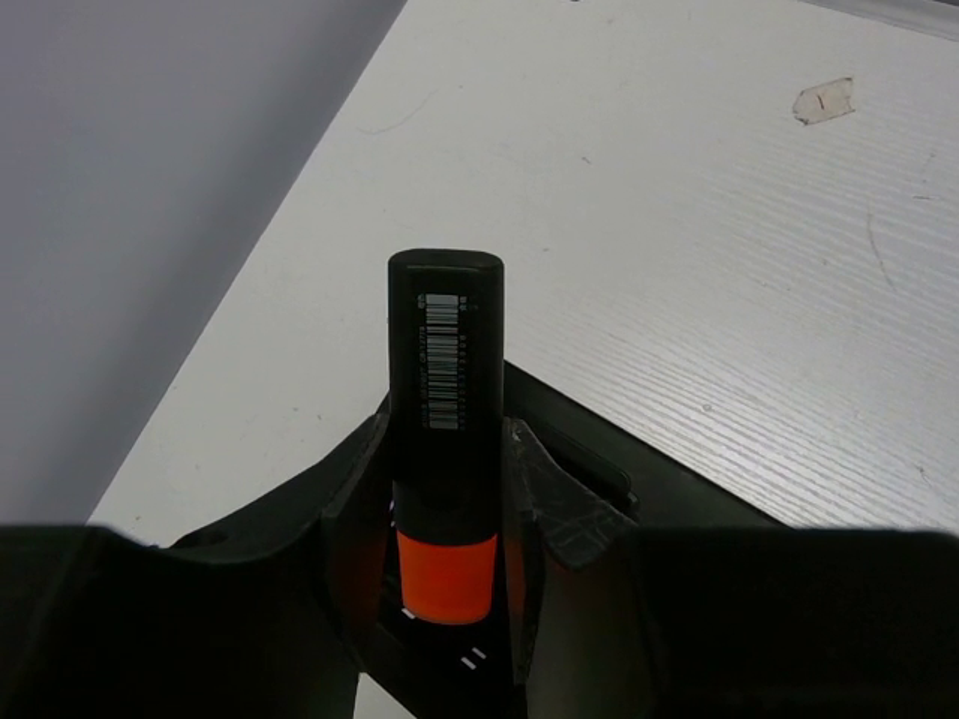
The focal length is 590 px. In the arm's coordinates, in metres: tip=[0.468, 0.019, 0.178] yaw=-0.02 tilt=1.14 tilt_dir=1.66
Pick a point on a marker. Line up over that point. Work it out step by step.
Marker: pixel (444, 291)
Going straight down, the gripper lands at: (447, 431)
Gap right in the picture ≈ 0.007 m
Gap up in the picture ≈ 0.026 m
Picture right, in the arm's axes = (cos(yaw), sin(yaw)) = (cos(-0.02), sin(-0.02)) = (1.000, -0.020)
Picture up, in the arm's axes = (-sin(yaw), cos(yaw)) = (0.020, 1.000)
Move = gap right * picture right + gap up * picture up = 0.007 * (1.000, -0.020) + 0.026 * (0.020, 1.000) = (0.008, 0.026) m
New position = tip + move = (0.468, 0.019) + (0.008, 0.026) = (0.476, 0.045) m
Length of the move = sqrt(0.008^2 + 0.026^2) = 0.027 m
Already lined up (within 0.02 m)? 0.027 >= 0.02, so no
